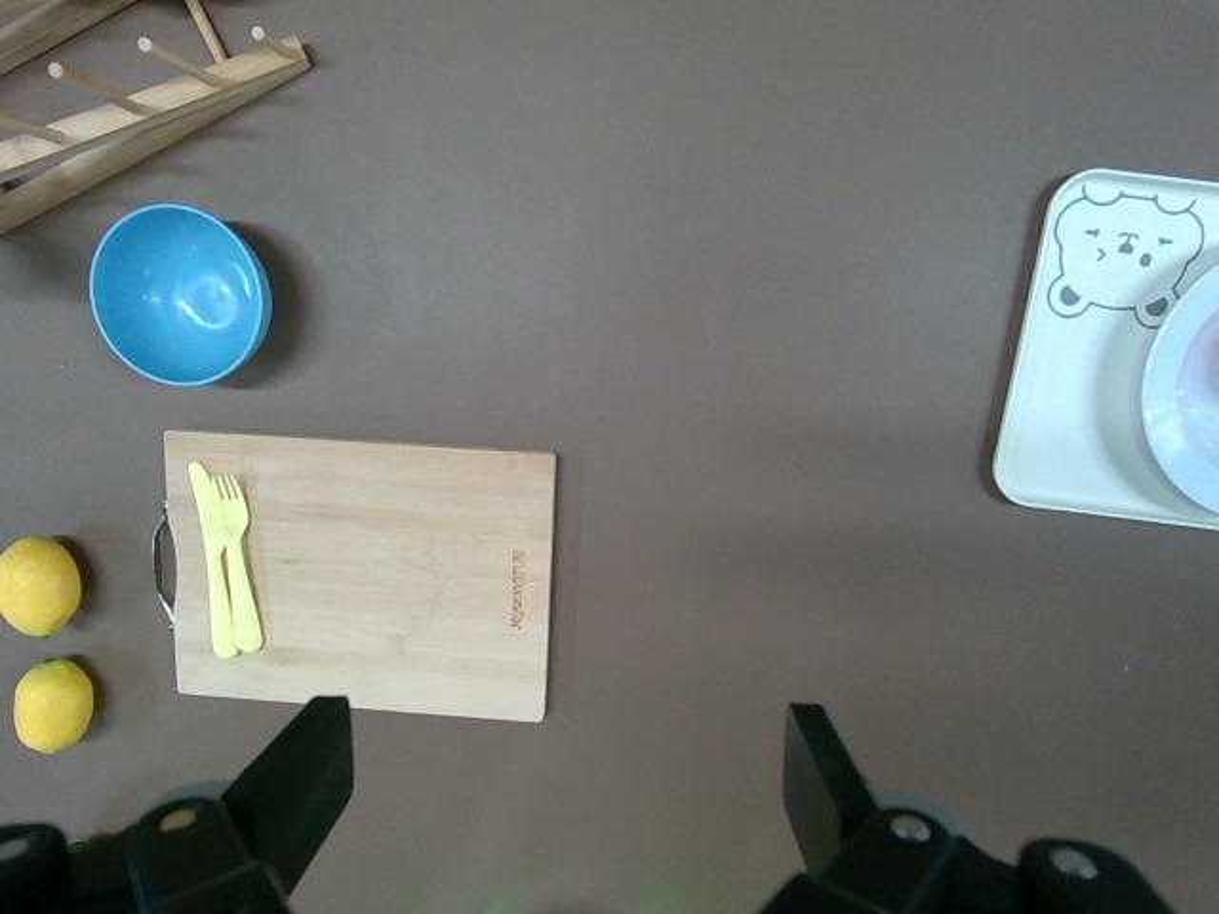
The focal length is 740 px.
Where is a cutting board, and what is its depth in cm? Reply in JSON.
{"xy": [400, 556], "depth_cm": 62.7}
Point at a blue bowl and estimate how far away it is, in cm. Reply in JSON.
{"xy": [179, 290], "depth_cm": 58.8}
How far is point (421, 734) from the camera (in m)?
0.665
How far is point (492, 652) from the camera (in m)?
0.639
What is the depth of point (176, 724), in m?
0.673
